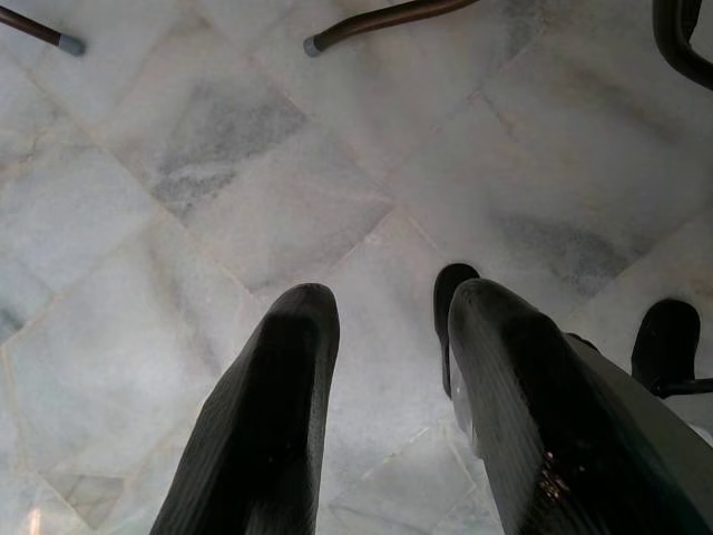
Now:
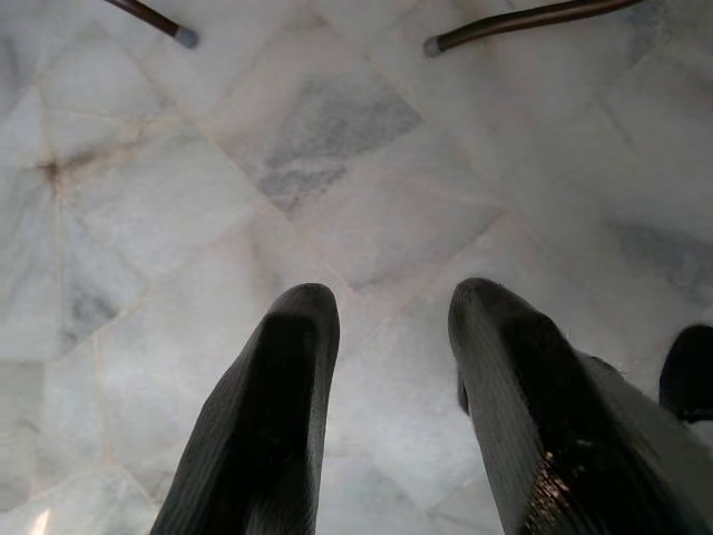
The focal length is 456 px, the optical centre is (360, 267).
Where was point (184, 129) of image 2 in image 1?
[77, 138]
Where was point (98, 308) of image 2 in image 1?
[5, 319]
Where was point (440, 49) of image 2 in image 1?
[322, 47]
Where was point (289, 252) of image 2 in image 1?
[185, 257]
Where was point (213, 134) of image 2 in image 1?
[106, 142]
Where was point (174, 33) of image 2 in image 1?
[56, 42]
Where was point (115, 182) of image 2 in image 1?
[13, 194]
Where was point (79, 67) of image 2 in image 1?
out of view
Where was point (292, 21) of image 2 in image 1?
[177, 24]
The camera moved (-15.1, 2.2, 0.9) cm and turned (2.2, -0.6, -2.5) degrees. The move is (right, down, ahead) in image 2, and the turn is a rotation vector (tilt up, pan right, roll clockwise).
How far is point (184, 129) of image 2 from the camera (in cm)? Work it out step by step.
Match in image 1: (77, 138)
Lens distortion: small
Without the rotation = (77, 138) rotated by (-2.2, 0.6, 2.5) degrees = (92, 146)
Parallax in x = 92 - 184 = -92 px
Pixels from centre = 92 - 360 = -268 px
Depth = (focal length * move right - pixels from centre * move ahead) / parallax = (456 * (-15.1) - (-268) * 0.9) / (-92) = (-6885.6 - (-241.2)) / (-92) = -6644.4 / (-92) = 72.2 cm
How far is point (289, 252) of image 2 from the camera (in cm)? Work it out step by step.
Match in image 1: (185, 257)
Lens distortion: small
Without the rotation = (185, 257) rotated by (-2.2, 0.6, 2.5) degrees = (191, 267)
Parallax in x = 191 - 289 = -98 px
Pixels from centre = 191 - 360 = -169 px
Depth = (focal length * move right - pixels from centre * move ahead) / parallax = (456 * (-15.1) - (-169) * 0.9) / (-98) = (-6885.6 - (-152.1)) / (-98) = -6733.5 / (-98) = 68.7 cm
